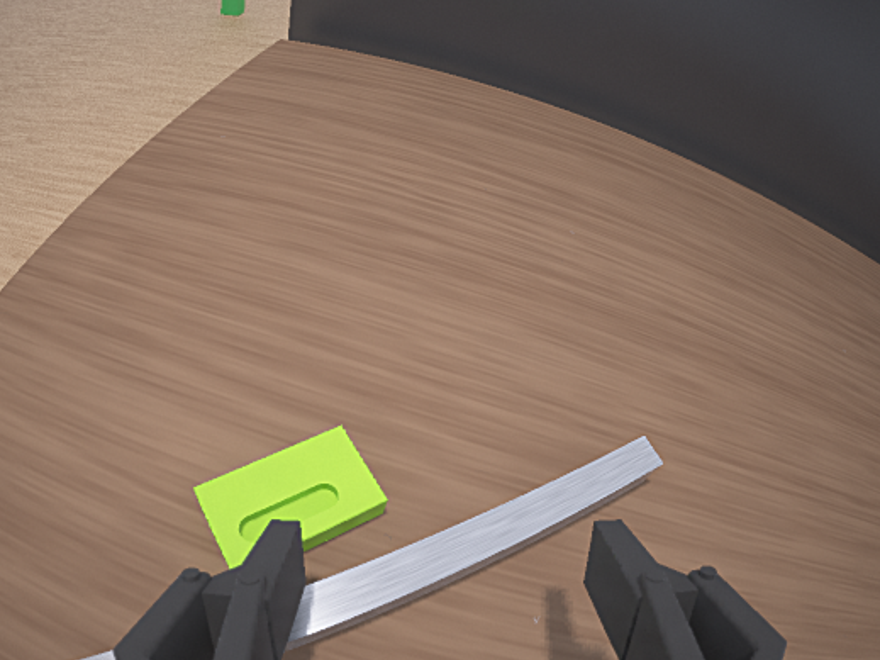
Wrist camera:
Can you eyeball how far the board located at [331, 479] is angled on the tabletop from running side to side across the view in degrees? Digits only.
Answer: 34
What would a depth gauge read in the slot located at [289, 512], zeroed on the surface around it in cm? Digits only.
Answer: 0.6
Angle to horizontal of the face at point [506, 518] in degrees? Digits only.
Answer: 0
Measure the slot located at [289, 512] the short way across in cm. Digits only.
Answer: 1.1
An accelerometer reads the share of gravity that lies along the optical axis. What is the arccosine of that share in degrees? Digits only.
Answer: 43
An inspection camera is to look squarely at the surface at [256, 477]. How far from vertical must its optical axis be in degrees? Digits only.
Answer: 0
